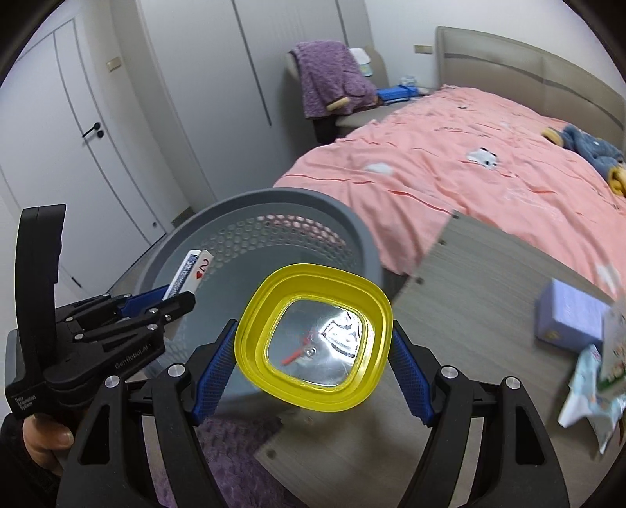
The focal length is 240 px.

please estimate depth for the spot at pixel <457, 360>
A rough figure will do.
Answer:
14 cm
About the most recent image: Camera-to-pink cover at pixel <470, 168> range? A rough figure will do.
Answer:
43 cm
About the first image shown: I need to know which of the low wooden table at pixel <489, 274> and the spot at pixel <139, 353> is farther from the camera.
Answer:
The low wooden table at pixel <489, 274>
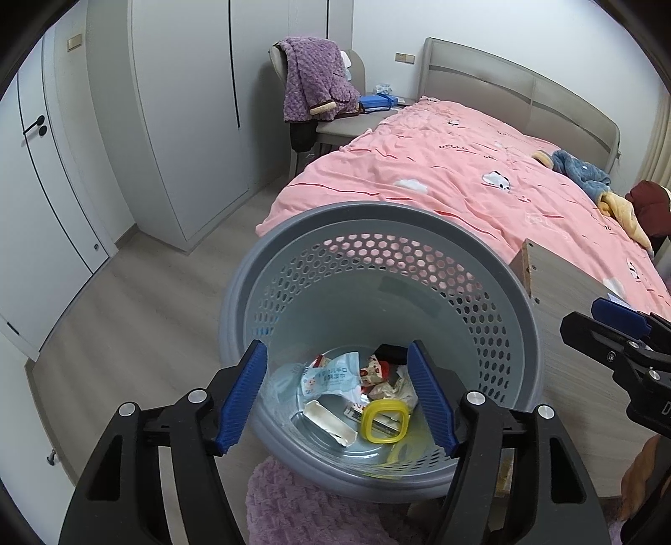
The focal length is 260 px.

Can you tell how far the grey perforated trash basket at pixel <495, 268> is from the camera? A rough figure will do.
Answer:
22 cm
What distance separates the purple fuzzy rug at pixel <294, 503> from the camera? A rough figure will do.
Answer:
24 cm
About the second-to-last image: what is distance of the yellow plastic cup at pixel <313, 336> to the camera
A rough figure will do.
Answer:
12 cm
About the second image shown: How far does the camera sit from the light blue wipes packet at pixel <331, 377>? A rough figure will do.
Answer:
34 cm
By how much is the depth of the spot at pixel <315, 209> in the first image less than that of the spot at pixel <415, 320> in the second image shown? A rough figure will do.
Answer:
7 cm
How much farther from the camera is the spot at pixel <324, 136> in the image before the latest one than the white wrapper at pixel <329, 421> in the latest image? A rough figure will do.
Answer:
86 cm
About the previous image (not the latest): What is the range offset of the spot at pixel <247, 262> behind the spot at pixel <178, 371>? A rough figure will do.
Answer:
29 cm
